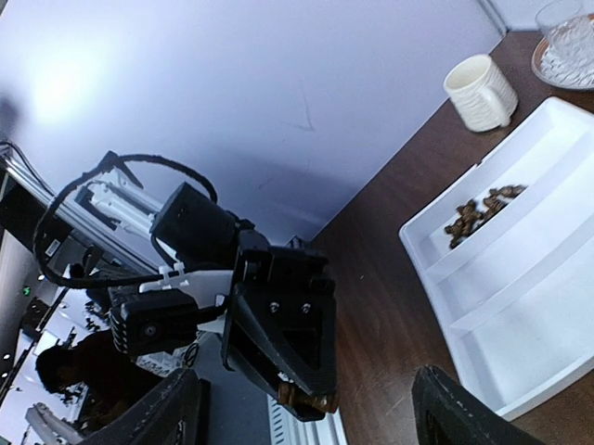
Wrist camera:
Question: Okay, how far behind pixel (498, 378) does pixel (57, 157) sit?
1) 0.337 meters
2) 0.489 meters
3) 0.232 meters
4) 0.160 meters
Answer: 1) 0.337 meters

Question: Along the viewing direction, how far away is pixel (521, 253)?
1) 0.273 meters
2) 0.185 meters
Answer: 1) 0.273 meters

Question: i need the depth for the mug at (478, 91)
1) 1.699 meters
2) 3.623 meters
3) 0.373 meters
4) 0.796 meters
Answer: 3) 0.373 meters

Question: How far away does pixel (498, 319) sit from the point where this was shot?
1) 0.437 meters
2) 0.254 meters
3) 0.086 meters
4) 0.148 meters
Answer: 2) 0.254 meters

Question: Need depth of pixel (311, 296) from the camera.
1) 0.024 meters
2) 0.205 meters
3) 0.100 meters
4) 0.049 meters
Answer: 2) 0.205 meters

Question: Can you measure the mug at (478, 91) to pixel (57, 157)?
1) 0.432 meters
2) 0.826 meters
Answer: 2) 0.826 meters

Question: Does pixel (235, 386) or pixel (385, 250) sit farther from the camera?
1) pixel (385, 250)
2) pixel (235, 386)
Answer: 2) pixel (235, 386)

